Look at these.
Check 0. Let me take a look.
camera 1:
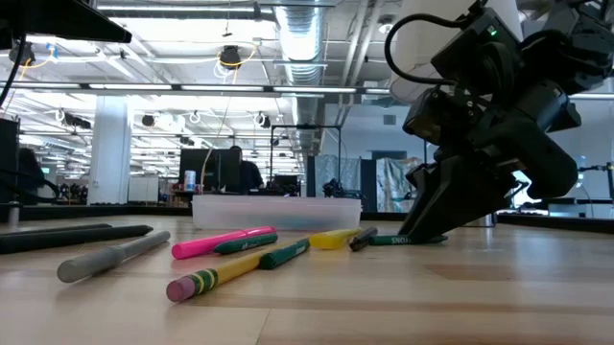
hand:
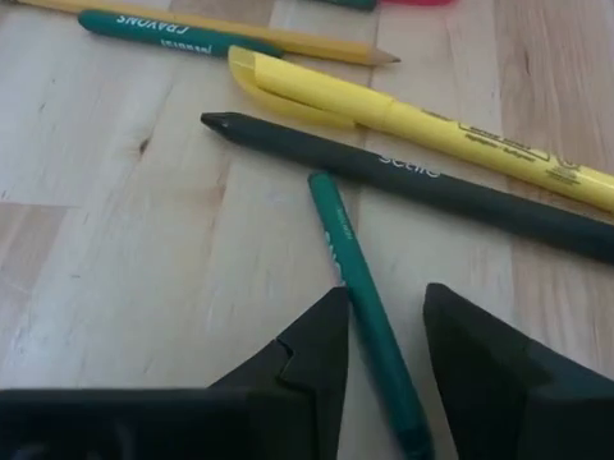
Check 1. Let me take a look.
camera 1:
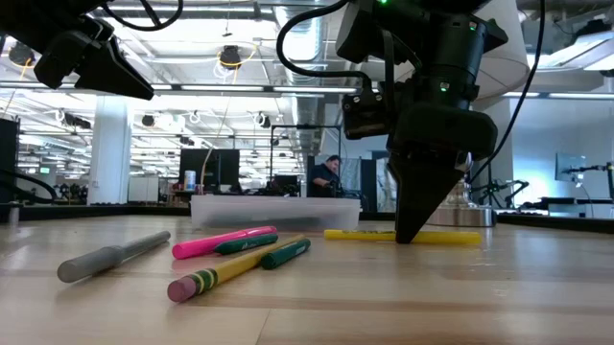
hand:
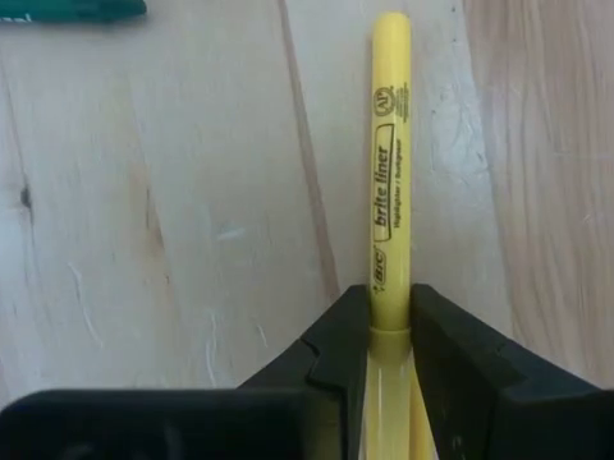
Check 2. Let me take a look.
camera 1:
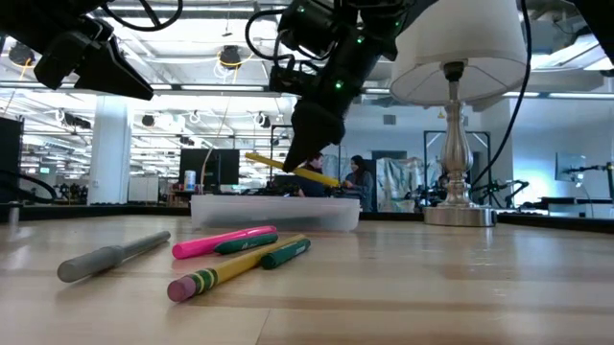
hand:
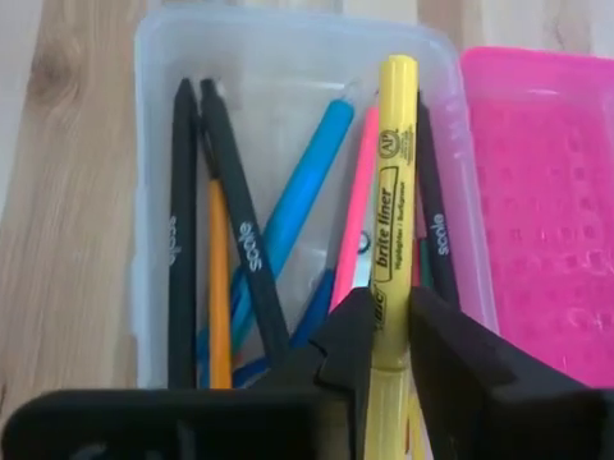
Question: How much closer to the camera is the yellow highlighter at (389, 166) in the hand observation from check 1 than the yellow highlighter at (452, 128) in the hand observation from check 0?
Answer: 2.9 cm

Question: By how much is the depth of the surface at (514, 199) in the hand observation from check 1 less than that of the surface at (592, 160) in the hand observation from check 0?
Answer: 2.0 cm

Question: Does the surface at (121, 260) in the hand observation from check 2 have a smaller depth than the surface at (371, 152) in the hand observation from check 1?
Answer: No

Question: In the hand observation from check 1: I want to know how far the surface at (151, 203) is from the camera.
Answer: 10.8 cm

